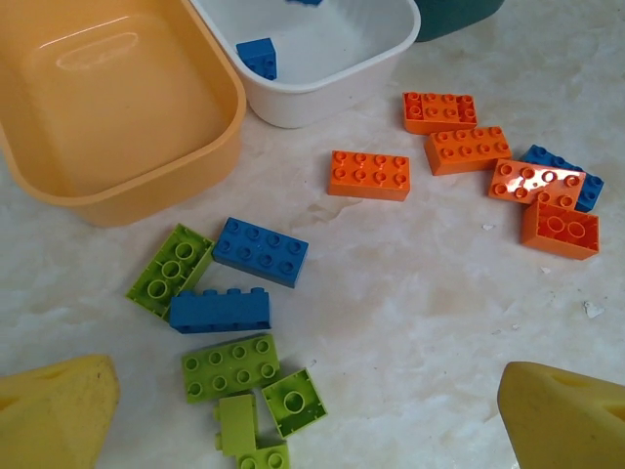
Q: Between the spot at <446, 285> and the spot at <287, 129>, which is further from where the shot was taken?
A: the spot at <287, 129>
Q: Which is closer to where the photo was taken from, the spot at <594, 366> or the spot at <380, 31>?
A: the spot at <594, 366>
Q: Which one's nearer, the spot at <339, 417> or the spot at <133, 33>?
A: the spot at <339, 417>
Q: is the spot at <166, 51> closer than 680 millimetres to the camera
Answer yes or no.
A: yes
